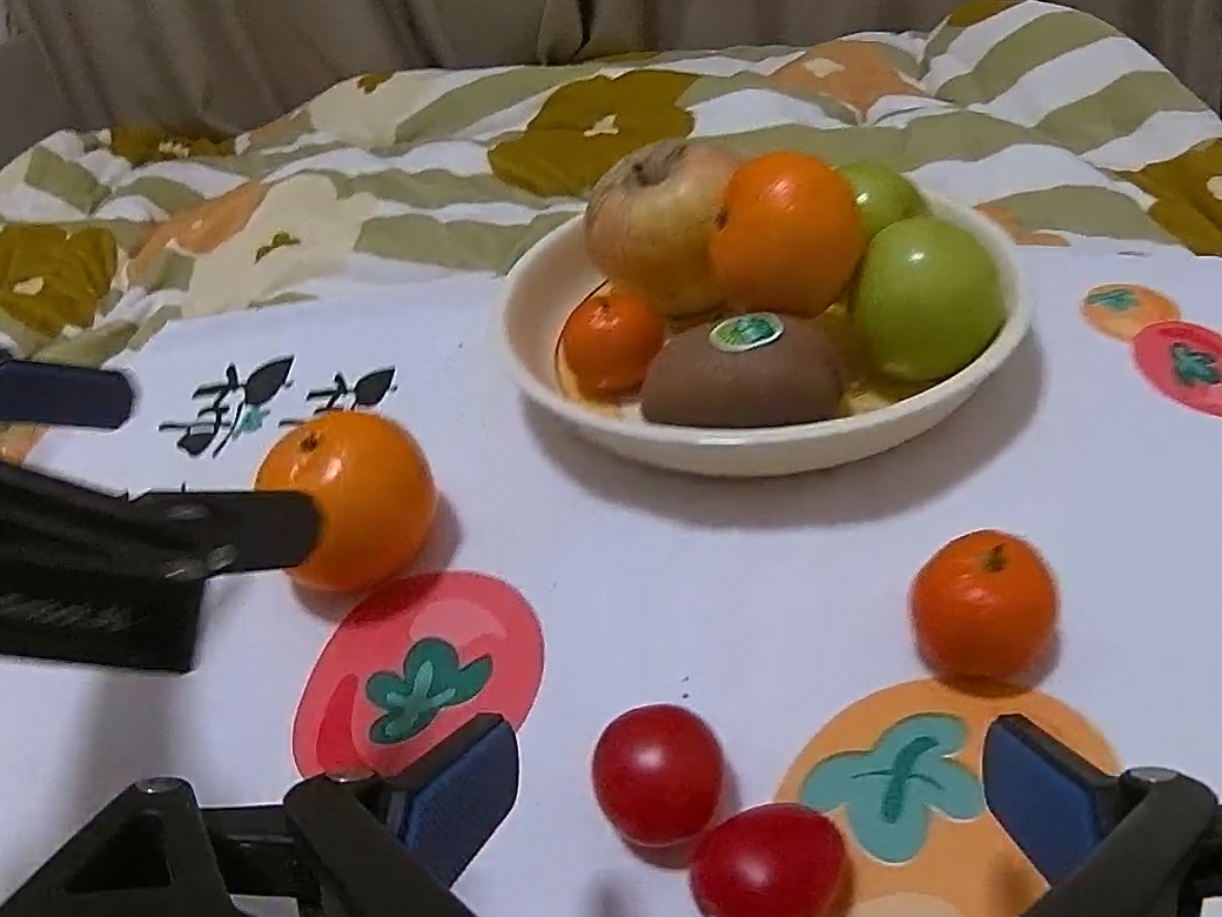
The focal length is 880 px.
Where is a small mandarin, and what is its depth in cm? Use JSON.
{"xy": [985, 607], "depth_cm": 21.1}
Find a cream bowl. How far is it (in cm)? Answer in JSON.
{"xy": [765, 454], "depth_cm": 25.5}
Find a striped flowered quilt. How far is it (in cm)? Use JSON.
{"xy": [612, 113], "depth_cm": 95.0}
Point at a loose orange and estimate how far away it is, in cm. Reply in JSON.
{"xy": [355, 501], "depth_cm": 24.2}
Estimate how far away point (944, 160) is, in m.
0.796
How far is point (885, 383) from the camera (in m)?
0.303
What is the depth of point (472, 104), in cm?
107.3
